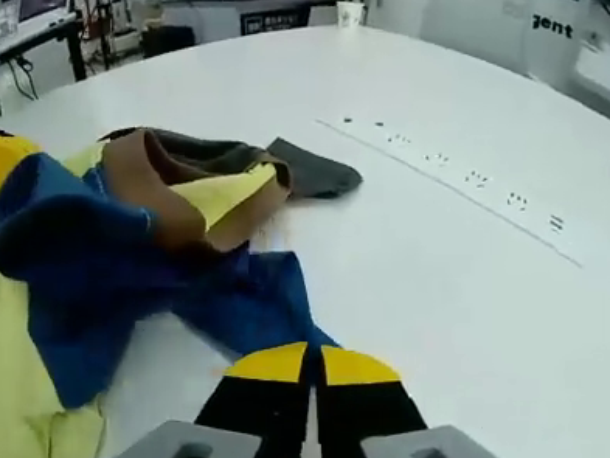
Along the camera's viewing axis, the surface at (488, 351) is 14.8 centimetres out.
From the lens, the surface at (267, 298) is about 15.3 centimetres away.
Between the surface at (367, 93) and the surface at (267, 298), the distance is 33.8 centimetres.
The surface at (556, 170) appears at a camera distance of 28.7 centimetres.
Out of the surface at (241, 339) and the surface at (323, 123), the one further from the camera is the surface at (323, 123).
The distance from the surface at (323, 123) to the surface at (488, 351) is 26.5 centimetres.
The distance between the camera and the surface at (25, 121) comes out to 35.4 centimetres.
